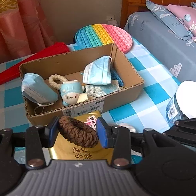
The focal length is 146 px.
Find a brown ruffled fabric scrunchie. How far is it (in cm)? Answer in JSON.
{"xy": [78, 131], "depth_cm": 12.4}
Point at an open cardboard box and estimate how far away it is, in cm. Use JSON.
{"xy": [124, 95], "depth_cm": 27.1}
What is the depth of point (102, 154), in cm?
18.3
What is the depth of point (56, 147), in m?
0.19
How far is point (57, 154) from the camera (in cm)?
18.6
